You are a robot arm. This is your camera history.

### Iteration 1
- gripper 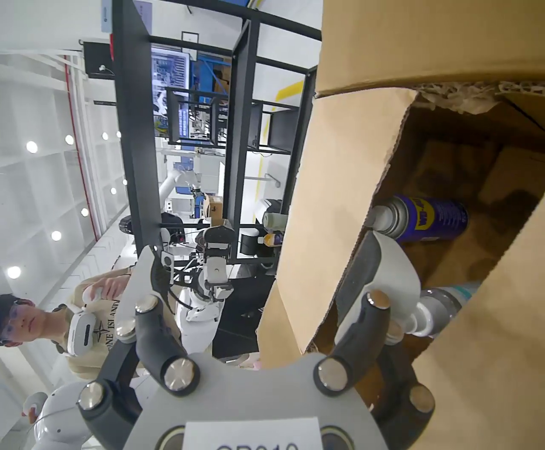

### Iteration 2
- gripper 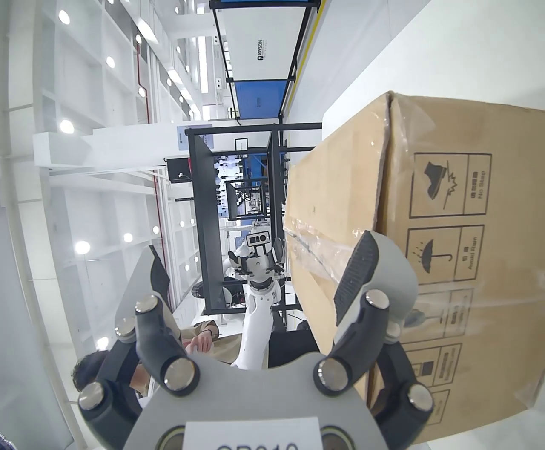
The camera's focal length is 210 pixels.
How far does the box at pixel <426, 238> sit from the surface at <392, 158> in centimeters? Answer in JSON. {"result_cm": 4.6}
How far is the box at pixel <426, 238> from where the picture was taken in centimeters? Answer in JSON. {"result_cm": 10.6}
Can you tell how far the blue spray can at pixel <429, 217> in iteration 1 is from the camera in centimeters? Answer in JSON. {"result_cm": 18.7}
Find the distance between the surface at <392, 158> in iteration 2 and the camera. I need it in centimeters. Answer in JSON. {"result_cm": 10.0}
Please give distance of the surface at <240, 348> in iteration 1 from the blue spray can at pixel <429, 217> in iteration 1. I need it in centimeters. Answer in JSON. {"result_cm": 80.5}
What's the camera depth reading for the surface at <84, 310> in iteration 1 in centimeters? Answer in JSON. {"result_cm": 74.3}
